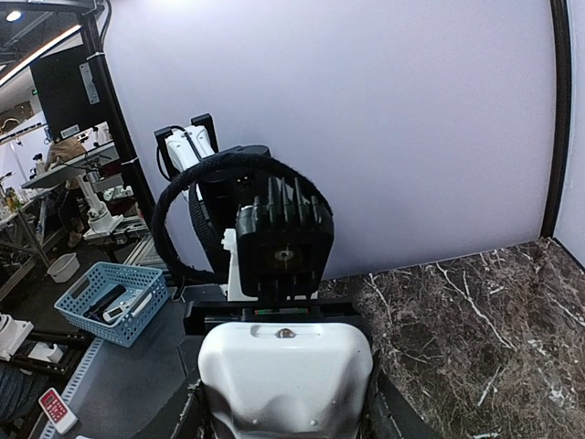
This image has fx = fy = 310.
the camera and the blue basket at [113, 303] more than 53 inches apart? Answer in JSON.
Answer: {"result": false}
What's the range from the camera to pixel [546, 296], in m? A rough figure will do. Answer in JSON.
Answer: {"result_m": 0.48}
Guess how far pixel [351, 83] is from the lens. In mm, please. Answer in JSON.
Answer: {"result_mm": 555}
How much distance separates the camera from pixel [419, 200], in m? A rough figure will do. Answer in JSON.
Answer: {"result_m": 0.66}
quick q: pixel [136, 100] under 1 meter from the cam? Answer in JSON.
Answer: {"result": true}
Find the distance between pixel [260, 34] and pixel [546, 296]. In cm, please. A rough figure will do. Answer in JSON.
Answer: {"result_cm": 78}
